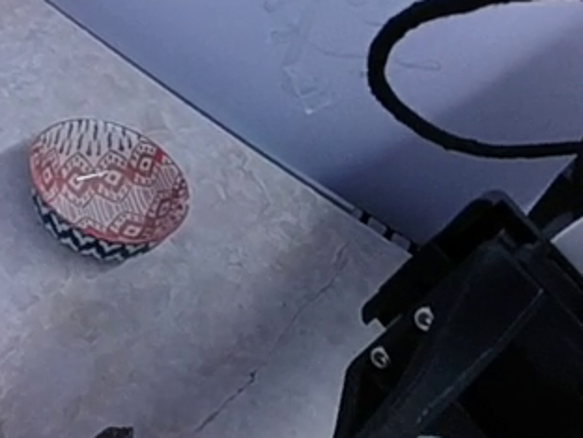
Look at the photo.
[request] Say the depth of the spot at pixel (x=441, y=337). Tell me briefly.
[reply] Around 14.6 cm.
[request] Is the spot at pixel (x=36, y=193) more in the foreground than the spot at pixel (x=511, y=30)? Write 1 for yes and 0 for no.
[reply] 1
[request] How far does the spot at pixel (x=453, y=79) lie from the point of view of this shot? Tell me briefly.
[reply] The camera is 63.4 cm from the spot at pixel (x=453, y=79).
